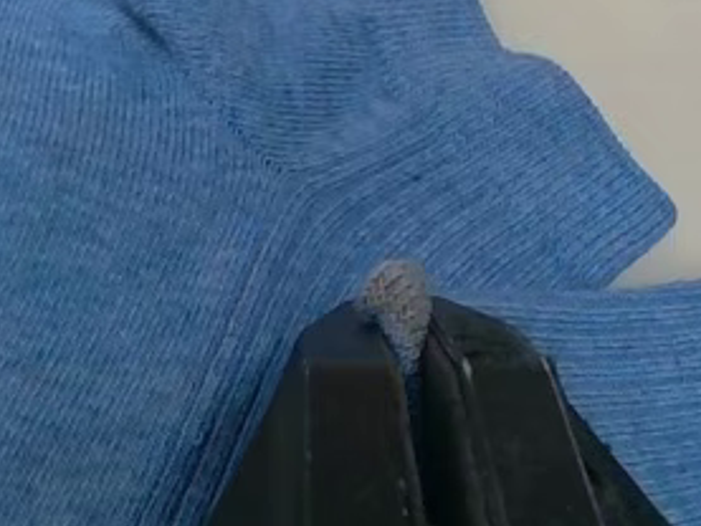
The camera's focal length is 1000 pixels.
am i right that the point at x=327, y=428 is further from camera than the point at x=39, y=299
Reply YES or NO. NO.
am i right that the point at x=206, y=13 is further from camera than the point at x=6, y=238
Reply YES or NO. YES.
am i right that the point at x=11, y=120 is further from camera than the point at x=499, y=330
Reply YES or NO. YES.
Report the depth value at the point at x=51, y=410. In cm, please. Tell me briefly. That's 9.6 centimeters.
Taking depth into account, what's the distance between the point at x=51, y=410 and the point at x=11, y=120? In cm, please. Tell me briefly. Roughly 3.6 centimeters.
